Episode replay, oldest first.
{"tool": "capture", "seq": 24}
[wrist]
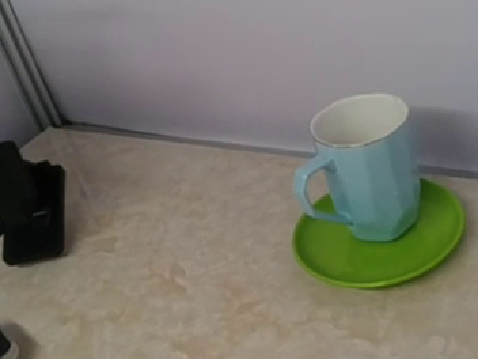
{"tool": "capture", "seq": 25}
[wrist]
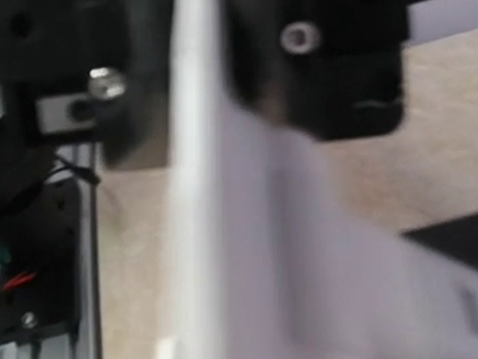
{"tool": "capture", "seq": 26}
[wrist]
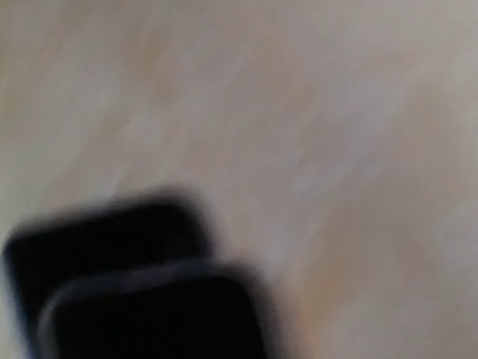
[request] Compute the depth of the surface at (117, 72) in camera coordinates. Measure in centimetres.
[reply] 27.3 cm
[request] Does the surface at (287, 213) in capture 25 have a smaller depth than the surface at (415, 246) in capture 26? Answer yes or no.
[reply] yes
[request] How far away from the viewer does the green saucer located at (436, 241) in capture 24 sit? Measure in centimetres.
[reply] 56.8 cm
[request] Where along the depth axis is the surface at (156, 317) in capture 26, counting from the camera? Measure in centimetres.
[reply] 23.0 cm
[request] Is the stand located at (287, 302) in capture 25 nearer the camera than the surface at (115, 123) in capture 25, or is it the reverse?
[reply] the stand located at (287, 302) in capture 25
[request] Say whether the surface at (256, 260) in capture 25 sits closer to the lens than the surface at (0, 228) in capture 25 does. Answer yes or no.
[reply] yes
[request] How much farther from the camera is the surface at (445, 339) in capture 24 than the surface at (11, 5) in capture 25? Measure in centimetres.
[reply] 33.9 cm
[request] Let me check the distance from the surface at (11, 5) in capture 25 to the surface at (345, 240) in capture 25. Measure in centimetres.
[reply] 10.9 cm
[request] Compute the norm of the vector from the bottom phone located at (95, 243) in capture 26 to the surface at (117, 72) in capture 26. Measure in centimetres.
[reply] 7.5 cm
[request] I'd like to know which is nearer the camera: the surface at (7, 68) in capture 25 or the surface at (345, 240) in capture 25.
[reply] the surface at (345, 240) in capture 25
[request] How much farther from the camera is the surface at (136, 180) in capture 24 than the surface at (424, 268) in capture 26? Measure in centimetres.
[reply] 55.3 cm
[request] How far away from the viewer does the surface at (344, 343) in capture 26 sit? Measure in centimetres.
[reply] 25.1 cm
